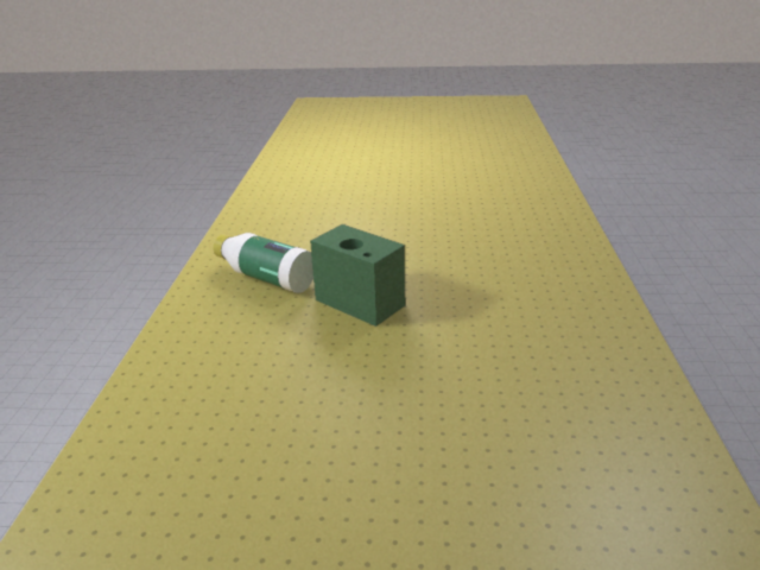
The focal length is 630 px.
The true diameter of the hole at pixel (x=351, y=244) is 3 centimetres.
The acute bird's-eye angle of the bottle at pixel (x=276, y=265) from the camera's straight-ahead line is 56°.
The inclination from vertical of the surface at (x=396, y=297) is 0°.
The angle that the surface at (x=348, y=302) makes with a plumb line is 0°.
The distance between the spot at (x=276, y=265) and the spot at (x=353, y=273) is 11 centimetres.
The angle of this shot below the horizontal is 30°.
